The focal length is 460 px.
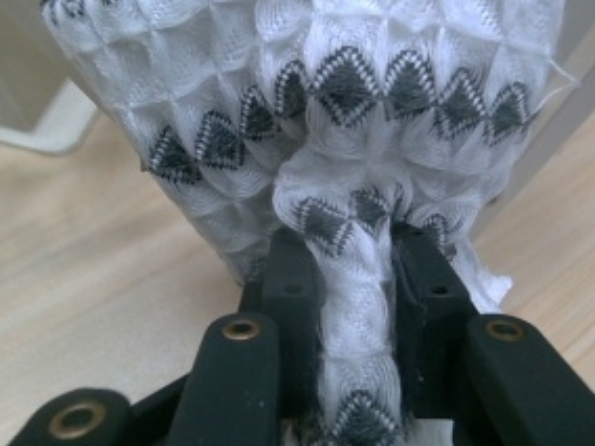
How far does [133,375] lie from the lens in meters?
0.15

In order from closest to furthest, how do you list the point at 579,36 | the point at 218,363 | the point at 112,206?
the point at 218,363
the point at 579,36
the point at 112,206

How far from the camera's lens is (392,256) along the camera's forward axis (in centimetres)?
9.0

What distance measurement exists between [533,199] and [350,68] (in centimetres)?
15.4

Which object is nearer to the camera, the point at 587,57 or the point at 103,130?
the point at 587,57

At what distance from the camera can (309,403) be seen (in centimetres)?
7.8

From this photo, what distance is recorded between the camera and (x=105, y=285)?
16.2cm

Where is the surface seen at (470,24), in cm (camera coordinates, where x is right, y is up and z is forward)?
(2.9, 3.4, 7.7)

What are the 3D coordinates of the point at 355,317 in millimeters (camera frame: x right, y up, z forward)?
(10, -17, 83)

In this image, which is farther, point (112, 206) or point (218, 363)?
point (112, 206)

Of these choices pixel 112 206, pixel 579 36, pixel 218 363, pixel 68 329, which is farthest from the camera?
pixel 112 206

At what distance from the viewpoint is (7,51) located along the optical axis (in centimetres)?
14.1

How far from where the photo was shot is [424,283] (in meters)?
0.08

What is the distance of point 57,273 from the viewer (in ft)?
0.54

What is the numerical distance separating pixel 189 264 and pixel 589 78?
0.441 ft

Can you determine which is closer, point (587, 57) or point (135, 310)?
point (587, 57)

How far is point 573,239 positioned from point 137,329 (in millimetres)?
176

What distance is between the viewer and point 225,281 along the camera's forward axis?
166 millimetres

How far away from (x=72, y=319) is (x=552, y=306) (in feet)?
0.58

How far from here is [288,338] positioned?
0.249ft

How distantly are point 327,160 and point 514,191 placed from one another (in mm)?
76

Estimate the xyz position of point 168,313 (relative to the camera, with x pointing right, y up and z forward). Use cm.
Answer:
(-4.5, -3.2, 15.9)

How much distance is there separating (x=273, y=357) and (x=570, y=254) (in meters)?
0.17
